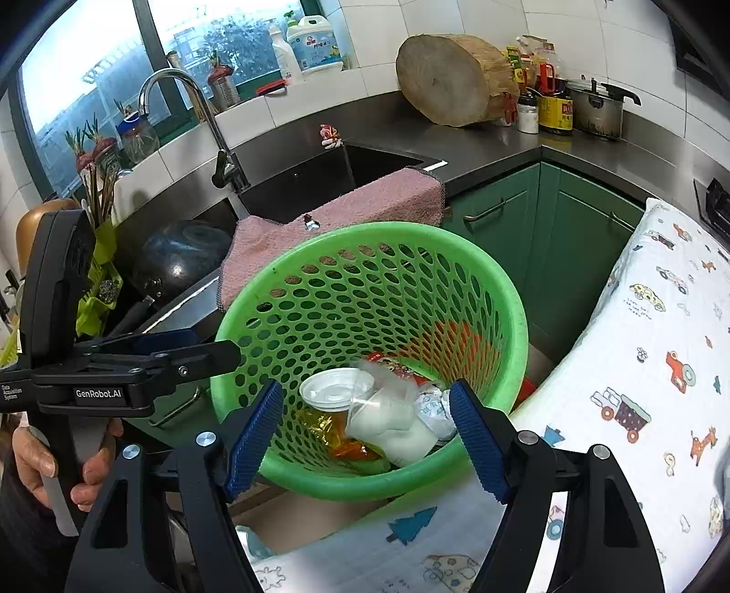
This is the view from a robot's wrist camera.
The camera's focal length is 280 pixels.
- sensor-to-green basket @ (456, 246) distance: 25.3 centimetres
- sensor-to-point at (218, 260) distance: 46.4 centimetres
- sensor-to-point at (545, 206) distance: 58.9 centimetres
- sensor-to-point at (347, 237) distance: 30.9 centimetres
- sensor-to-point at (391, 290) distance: 35.2 centimetres
